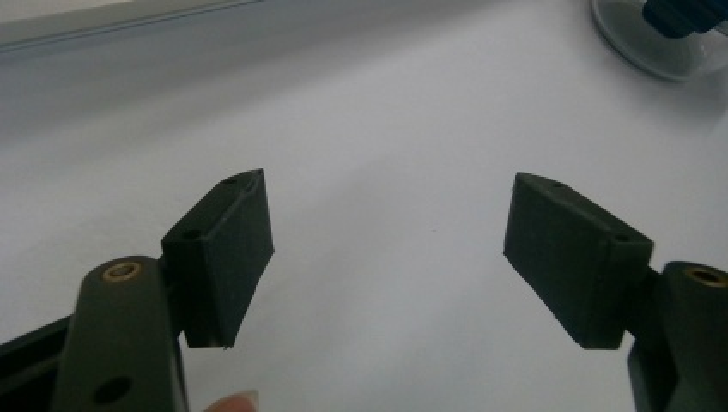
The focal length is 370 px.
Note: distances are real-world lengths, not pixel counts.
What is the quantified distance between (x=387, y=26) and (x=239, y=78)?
0.107 meters

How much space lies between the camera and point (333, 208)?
17.4cm

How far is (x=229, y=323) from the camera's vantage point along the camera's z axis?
0.078 m

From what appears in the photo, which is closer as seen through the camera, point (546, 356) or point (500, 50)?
point (546, 356)

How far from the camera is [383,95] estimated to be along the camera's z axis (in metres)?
0.215

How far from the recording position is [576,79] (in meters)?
0.280

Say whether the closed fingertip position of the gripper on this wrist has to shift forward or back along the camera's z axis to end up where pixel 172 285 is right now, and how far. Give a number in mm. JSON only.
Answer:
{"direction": "back", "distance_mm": 41}

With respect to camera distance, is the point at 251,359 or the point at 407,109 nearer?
the point at 251,359

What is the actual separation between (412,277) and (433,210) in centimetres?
3.9

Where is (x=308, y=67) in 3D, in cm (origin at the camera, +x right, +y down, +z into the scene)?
(-3.1, -7.7, 20.7)

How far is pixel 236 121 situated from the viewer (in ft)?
0.583

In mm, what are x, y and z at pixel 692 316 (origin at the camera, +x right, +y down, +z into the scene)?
(55, 18, 61)

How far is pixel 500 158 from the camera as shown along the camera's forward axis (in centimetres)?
22.2

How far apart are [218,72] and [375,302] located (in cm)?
13.6

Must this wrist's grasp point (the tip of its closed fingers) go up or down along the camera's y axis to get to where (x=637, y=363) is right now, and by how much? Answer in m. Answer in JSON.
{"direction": "down", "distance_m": 0.023}

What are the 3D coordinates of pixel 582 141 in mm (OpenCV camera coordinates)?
(149, -44, 252)

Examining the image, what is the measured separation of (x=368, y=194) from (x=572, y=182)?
0.454ft

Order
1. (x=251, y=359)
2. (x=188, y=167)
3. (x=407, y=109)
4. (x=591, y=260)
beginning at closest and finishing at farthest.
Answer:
1. (x=591, y=260)
2. (x=251, y=359)
3. (x=188, y=167)
4. (x=407, y=109)

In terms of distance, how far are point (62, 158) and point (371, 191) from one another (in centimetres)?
12.9

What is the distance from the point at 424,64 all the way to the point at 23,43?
0.201 metres

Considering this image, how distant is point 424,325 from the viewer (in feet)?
0.533

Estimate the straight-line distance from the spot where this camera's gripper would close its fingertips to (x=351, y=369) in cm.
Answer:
6.6

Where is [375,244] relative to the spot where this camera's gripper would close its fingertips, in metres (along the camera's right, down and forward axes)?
(-0.005, 0.010, 0.059)

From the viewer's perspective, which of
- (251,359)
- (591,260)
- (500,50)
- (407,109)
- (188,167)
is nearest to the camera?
(591,260)

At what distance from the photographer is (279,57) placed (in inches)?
7.99

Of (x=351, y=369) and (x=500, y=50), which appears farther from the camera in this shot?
(x=500, y=50)

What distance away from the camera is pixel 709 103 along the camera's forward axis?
33.2cm
